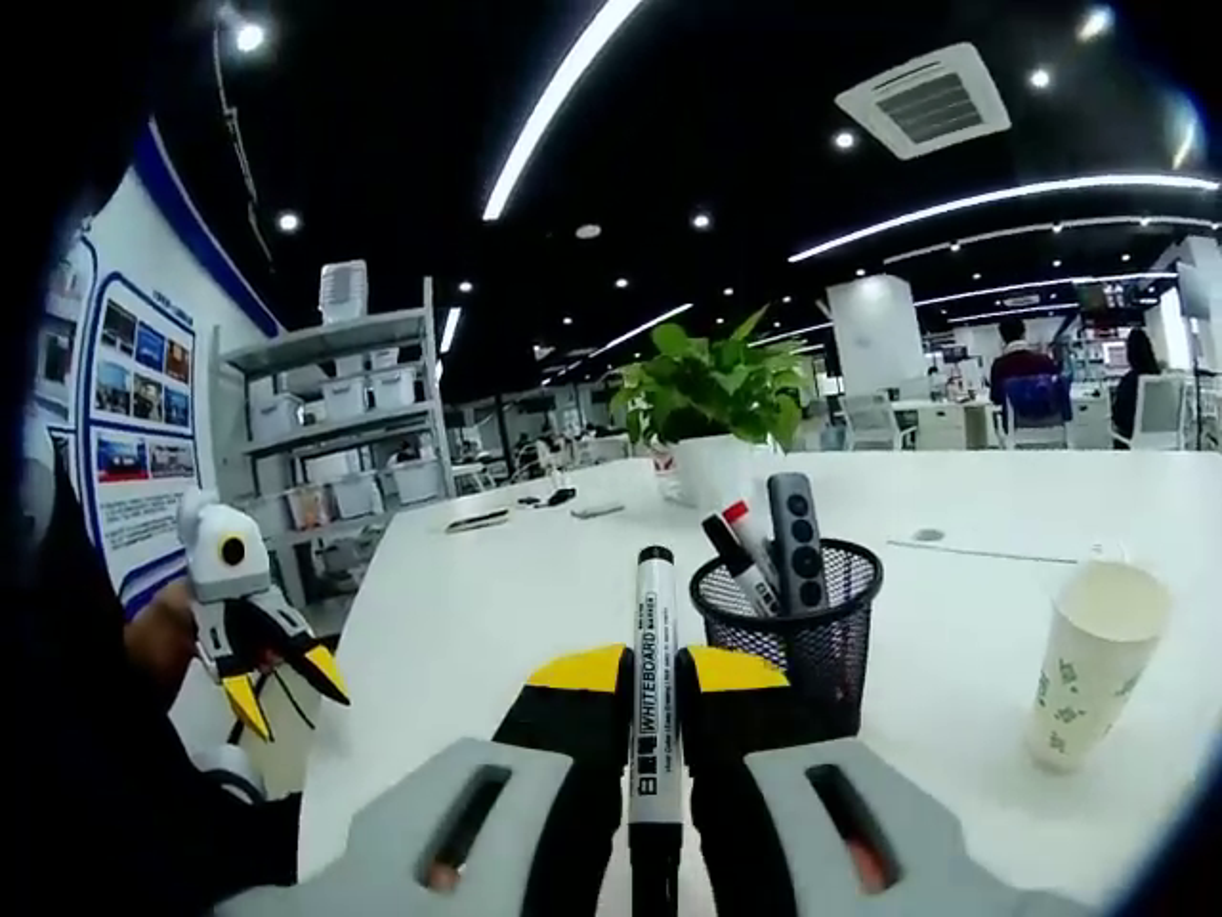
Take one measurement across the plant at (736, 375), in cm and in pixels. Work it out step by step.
Actual size ~ 34.8 cm
Opposite edges: (622, 372), (807, 378)
Size in pixels = sqrt((807 - 622)**2 + (378 - 372)**2) = 185 px
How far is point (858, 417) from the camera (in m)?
2.91
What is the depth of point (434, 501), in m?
2.20
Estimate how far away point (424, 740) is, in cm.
19.3
